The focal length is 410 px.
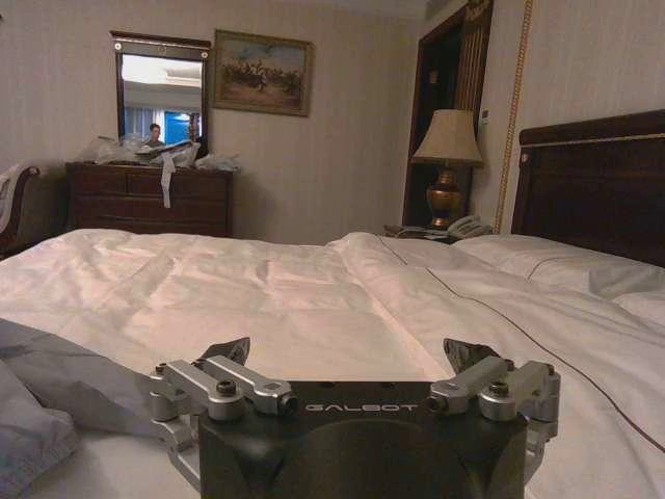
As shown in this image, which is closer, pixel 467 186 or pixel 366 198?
pixel 467 186

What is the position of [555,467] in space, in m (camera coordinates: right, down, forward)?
(0.241, 0.227, 0.424)

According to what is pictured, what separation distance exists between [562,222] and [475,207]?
84.5cm

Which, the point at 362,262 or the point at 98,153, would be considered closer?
the point at 362,262

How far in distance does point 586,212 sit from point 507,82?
102.9 centimetres

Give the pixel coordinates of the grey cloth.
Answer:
(63, 385)

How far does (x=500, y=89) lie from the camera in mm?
2381

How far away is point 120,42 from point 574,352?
12.177 feet

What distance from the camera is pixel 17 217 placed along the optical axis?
2.675 metres

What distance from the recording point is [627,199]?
1.495 meters

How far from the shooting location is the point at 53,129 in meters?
3.242

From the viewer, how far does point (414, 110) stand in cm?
366.3

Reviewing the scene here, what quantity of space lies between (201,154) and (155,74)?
71.2 centimetres

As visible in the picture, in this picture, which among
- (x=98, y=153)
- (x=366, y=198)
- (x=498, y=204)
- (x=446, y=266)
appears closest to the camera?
(x=446, y=266)

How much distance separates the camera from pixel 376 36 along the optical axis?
3559 mm

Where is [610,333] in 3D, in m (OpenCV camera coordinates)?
(0.486, 0.140, 0.691)

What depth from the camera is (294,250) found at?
1.710 m

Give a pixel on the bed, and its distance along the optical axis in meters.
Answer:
(313,301), 0.959 meters

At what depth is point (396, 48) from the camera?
142.06 inches
